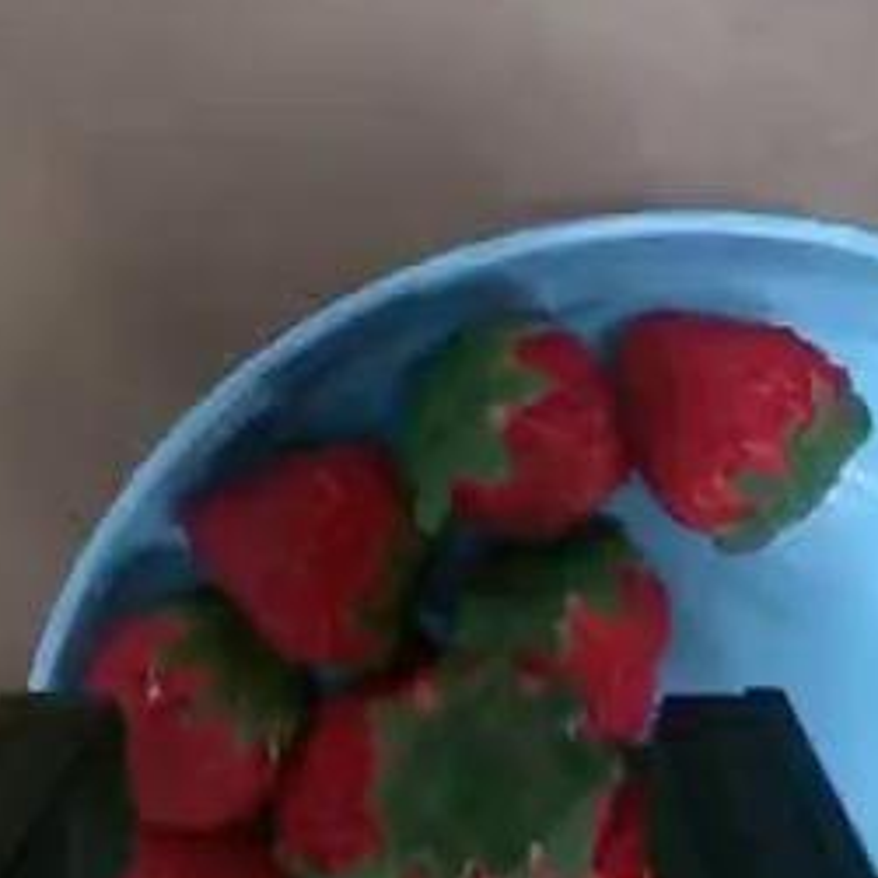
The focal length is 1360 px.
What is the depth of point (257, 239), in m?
0.208
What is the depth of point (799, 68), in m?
0.202
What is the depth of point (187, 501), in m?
0.196
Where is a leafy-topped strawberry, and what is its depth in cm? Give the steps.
Pixel: (512, 449)
Opposite edges: (477, 322), (535, 538)
Apparent size = sqrt((535 - 477)^2 + (538 - 322)^2) = 224 px
Real size ≈ 3.0 cm
Depth = focal length * real size / apparent size = 1360 * 3.0 / 224 = 18.2 cm
